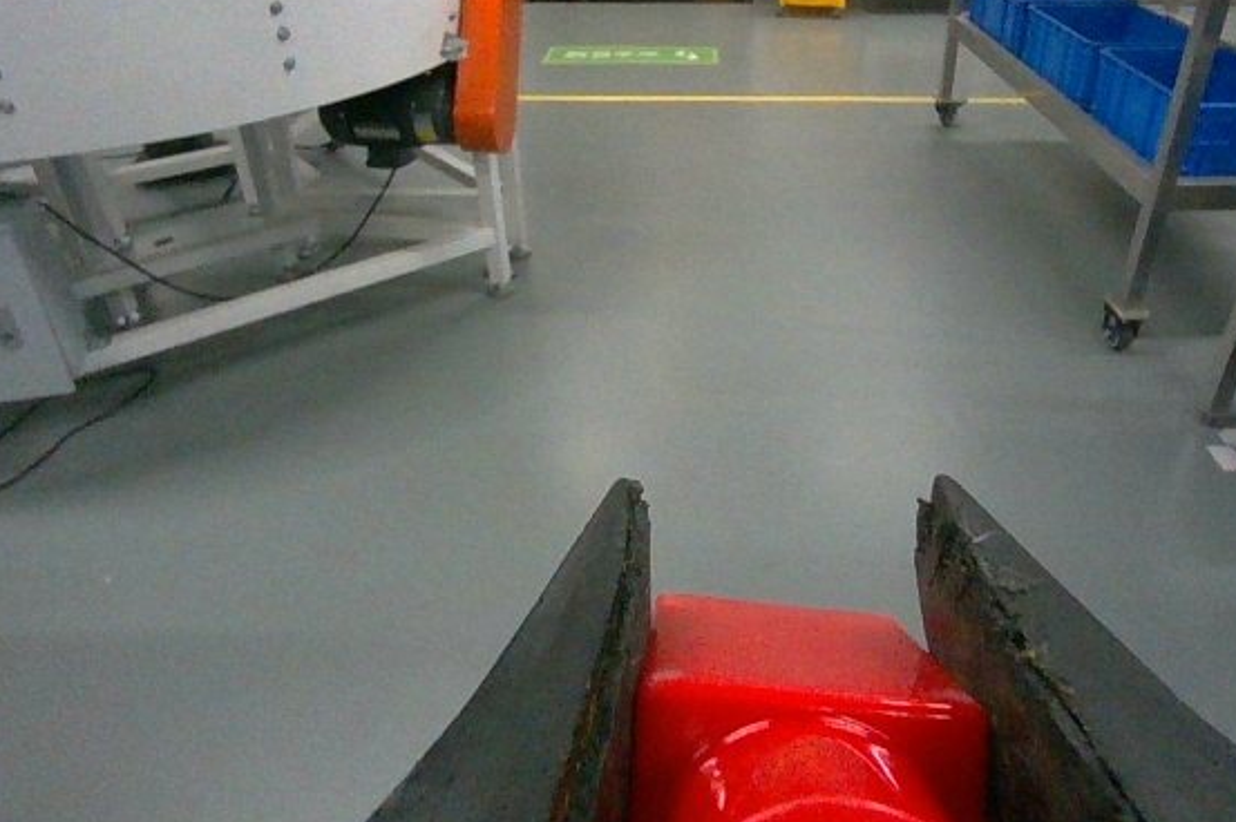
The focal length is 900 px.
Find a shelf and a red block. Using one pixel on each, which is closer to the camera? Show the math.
Shelf: at (1192, 88), depth: about 168.0 cm
Red block: at (807, 729), depth: about 7.4 cm
Depths: 7.4 < 168.0
Answer: red block
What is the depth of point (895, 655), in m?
0.083
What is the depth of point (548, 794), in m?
0.062
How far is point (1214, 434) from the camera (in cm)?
173.6
